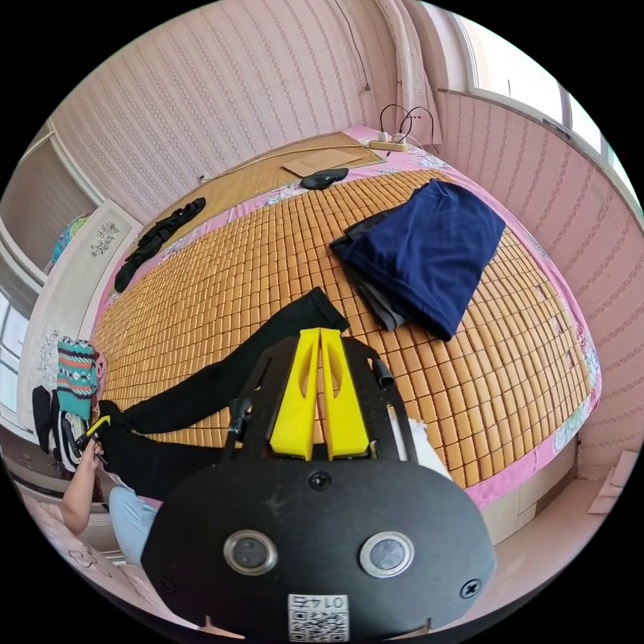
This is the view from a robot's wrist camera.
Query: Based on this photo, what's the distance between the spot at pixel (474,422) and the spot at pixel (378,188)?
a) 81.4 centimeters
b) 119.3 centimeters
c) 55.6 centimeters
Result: c
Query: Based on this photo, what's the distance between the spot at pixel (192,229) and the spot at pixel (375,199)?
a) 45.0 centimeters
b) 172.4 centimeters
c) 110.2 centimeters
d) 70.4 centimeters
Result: d
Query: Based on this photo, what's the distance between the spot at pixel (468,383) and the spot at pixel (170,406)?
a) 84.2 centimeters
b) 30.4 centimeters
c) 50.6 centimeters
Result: c
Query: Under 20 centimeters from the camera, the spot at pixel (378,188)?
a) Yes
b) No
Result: b
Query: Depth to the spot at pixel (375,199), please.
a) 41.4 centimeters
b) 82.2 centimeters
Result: a
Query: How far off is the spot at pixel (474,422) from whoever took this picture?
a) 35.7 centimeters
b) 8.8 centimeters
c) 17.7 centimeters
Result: c
